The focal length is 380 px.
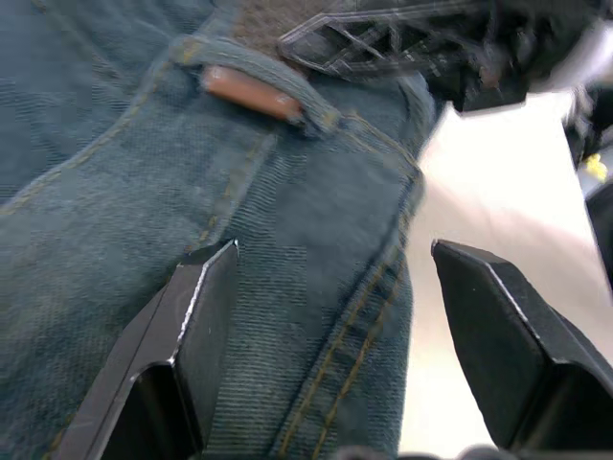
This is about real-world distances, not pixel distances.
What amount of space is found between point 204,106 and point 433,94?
9.8 centimetres

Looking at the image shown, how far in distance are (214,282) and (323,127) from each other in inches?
2.88

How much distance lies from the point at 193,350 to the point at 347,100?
11.2cm

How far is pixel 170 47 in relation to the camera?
136 mm

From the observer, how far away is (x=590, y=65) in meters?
0.139

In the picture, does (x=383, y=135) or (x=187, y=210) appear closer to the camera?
(x=187, y=210)

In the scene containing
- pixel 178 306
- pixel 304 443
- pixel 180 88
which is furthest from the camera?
pixel 180 88

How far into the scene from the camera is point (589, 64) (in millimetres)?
138

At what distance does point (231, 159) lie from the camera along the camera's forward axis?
11.7 centimetres

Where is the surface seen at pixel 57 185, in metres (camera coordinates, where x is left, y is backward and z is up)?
(0.063, -0.096, 0.011)

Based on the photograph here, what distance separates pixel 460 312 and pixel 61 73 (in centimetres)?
13.3

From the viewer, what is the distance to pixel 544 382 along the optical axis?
0.059 m

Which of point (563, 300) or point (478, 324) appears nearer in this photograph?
point (478, 324)

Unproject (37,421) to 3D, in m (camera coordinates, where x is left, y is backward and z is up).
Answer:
(0.049, -0.069, -0.035)

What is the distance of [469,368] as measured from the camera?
0.080 metres

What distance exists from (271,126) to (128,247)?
61 millimetres

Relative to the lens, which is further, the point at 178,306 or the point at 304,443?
the point at 304,443

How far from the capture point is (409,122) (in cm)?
15.0

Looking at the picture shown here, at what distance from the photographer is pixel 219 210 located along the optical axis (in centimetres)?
10.7

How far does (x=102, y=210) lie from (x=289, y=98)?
0.065 metres

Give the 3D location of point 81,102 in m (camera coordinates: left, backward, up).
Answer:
(0.068, -0.114, 0.038)

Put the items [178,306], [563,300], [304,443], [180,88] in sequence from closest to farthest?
[178,306] → [304,443] → [180,88] → [563,300]

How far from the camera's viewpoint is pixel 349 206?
0.123 m
